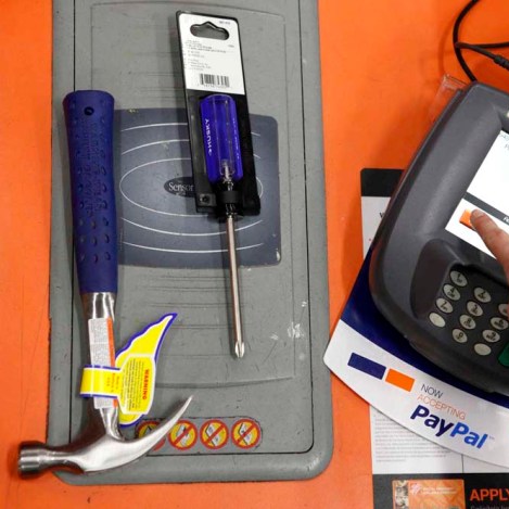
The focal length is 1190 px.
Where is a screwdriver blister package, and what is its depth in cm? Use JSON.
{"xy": [216, 113], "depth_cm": 101.6}
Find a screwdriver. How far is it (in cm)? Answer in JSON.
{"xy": [226, 182], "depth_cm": 100.6}
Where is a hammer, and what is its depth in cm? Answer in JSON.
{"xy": [93, 292], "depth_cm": 96.7}
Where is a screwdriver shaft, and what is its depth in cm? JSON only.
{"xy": [234, 285], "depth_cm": 99.6}
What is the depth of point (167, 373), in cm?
99.1
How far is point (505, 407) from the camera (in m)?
1.024
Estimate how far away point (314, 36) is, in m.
1.091
